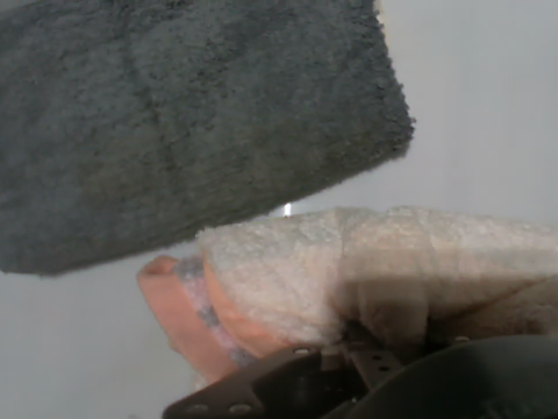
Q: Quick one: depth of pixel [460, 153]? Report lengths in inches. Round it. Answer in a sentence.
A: From the lens, pixel [460, 153] is about 10 in away.
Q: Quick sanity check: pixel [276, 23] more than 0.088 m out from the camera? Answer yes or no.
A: yes
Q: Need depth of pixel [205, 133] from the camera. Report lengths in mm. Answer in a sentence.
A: The camera sees pixel [205, 133] at a depth of 221 mm.
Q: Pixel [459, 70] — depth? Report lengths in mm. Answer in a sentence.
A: In camera coordinates, pixel [459, 70] has a depth of 249 mm.
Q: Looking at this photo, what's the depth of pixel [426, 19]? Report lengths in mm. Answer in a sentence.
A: The distance from the camera to pixel [426, 19] is 251 mm.
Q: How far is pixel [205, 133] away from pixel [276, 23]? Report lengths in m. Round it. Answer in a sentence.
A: The estimated distance from pixel [276, 23] to pixel [205, 133] is 0.05 m.
